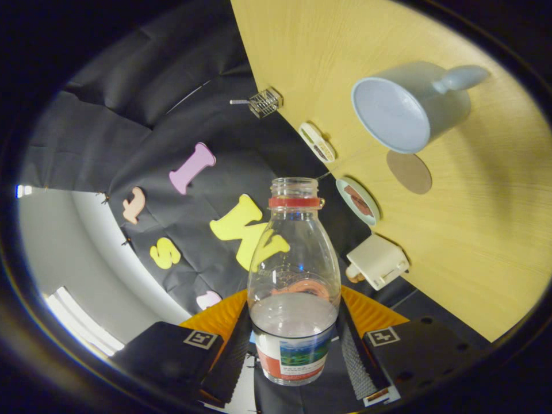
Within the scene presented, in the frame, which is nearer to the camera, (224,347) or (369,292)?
(224,347)

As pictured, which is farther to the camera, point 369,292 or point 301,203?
point 369,292

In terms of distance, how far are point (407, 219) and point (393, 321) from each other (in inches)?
16.18

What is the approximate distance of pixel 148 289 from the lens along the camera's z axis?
43.39 inches

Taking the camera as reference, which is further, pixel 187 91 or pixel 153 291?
pixel 153 291

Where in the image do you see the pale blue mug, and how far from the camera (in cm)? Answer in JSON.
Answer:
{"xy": [407, 110], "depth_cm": 9.3}

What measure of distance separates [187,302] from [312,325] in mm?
1324

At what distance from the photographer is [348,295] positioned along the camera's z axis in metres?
0.109

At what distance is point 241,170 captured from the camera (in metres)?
0.826

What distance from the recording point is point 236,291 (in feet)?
3.136

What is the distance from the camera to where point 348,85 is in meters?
0.225

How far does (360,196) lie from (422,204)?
25.5cm

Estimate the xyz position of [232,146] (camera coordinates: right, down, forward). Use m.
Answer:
(-0.206, -0.318, 0.815)

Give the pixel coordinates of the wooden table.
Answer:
[494,230]

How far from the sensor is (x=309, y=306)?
0.088 m

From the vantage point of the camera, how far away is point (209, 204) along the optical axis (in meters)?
0.890

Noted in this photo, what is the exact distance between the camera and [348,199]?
651 millimetres

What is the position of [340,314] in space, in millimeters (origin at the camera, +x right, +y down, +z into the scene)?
(39, 77, 94)

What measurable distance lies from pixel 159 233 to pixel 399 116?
3.980 feet
